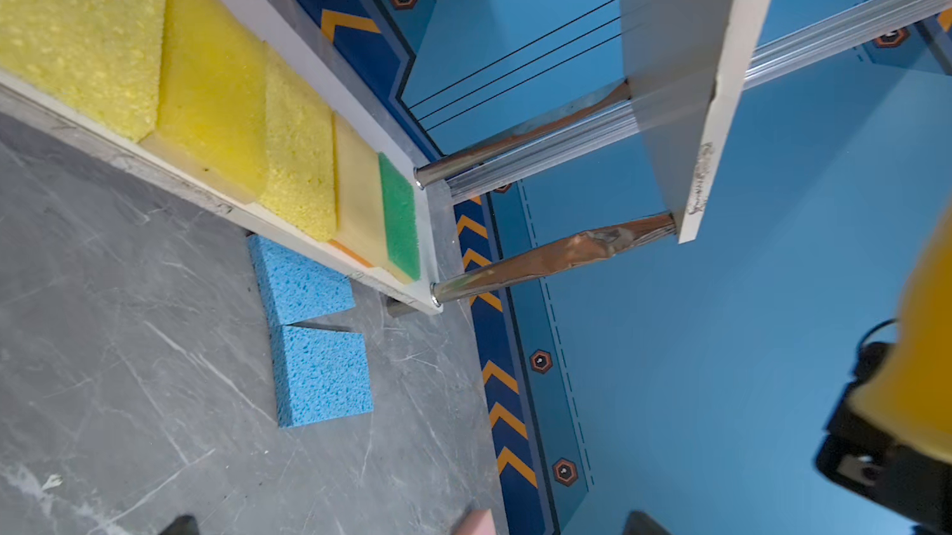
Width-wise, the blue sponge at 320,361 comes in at 7.6 cm.
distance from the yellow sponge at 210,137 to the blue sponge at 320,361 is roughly 20.3 cm
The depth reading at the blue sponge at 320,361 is 38.4 cm.
